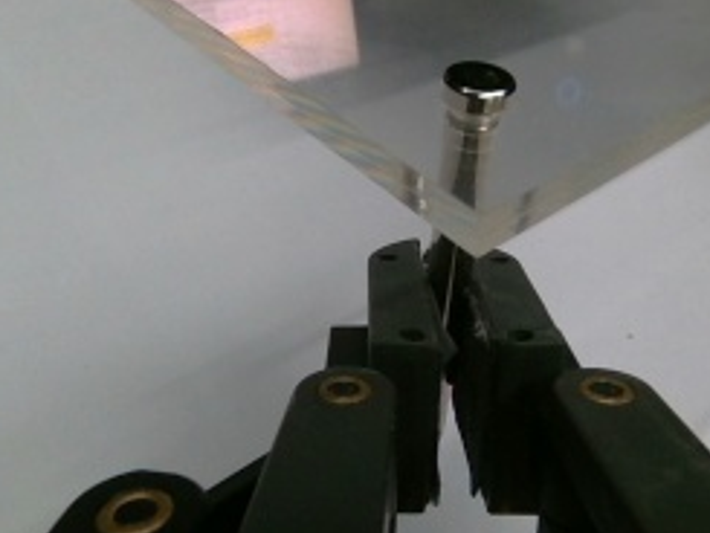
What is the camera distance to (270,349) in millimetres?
135

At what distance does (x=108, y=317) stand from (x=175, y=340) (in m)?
0.015

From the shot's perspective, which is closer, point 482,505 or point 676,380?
point 482,505

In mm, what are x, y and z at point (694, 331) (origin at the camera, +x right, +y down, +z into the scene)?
(90, 17, 160)

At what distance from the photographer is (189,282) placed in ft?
0.466

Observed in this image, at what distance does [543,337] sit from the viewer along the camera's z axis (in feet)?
0.259

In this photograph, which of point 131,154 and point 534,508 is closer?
point 534,508

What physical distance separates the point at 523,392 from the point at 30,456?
8.9 centimetres

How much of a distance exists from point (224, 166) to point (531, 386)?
0.367 ft

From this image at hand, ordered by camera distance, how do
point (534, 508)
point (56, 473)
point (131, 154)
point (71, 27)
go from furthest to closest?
point (71, 27)
point (131, 154)
point (56, 473)
point (534, 508)

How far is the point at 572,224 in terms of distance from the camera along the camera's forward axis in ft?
0.577

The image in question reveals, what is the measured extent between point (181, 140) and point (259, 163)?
0.021 metres

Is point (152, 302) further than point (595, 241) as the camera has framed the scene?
No

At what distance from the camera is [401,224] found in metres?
0.164

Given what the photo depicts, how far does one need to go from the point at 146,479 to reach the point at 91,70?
5.72 inches

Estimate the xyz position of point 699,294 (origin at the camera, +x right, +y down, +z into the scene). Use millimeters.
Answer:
(97, 8, 169)

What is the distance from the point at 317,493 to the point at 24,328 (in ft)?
0.313

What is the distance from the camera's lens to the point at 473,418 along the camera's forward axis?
0.086 m

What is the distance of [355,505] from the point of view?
55mm

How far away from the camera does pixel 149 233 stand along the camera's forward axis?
149 millimetres

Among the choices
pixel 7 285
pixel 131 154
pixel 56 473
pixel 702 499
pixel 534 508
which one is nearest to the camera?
pixel 702 499

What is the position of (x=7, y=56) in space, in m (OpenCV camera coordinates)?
(-0.092, -0.056, 0.175)

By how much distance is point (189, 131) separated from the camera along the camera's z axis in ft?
0.561
